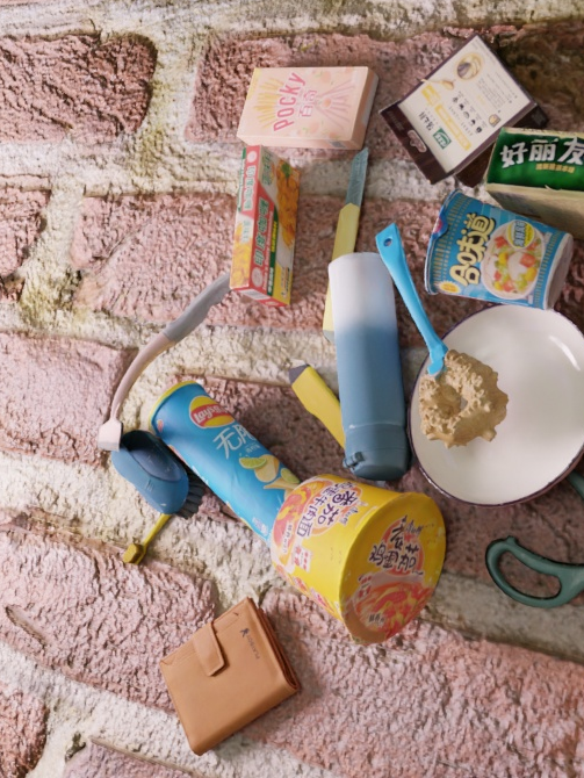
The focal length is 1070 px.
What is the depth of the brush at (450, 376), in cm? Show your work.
Edges: (396, 225), (448, 447)
True span across the view ≈ 21.0 cm
Apparent span = sqrt((448 - 396)^2 + (447 - 225)^2) = 228 px
Distance = focal length * true span / apparent span = 1070 * 21.0 / 228 = 98.6 cm
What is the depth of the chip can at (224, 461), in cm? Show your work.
Edges: (161, 396), (279, 509)
True span across the view ≈ 16.5 cm
Apparent span = sqrt((279 - 161)^2 + (509 - 396)^2) = 163 px
Distance = focal length * true span / apparent span = 1070 * 16.5 / 163 = 108.3 cm
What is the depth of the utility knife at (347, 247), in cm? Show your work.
Edges: (361, 149), (326, 339)
True span across the view ≈ 20.1 cm
Apparent span = sqrt((361 - 326)^2 + (339 - 149)^2) = 193 px
Distance = focal length * true span / apparent span = 1070 * 20.1 / 193 = 111.4 cm
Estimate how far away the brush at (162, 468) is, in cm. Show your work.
Edges: (121, 436), (195, 512)
True span across the view ≈ 11.1 cm
Apparent span = sqrt((195 - 121)^2 + (512 - 436)^2) = 106 px
Distance = focal length * true span / apparent span = 1070 * 11.1 / 106 = 112.0 cm
